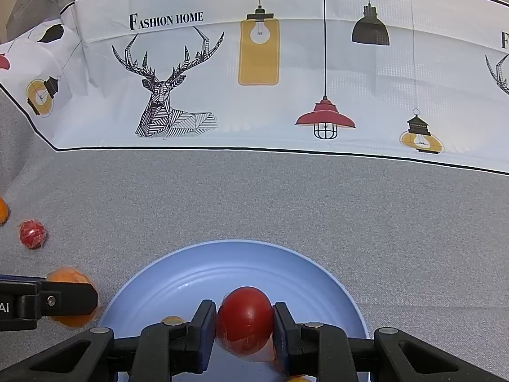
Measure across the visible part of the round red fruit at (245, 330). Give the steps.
Real span: about 3.0 cm
Edges: (245, 286), (245, 357)
Span in pixels = 357 - 286 = 71 px
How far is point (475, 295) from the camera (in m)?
0.249
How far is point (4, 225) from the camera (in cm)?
36.2
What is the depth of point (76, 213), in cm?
36.2
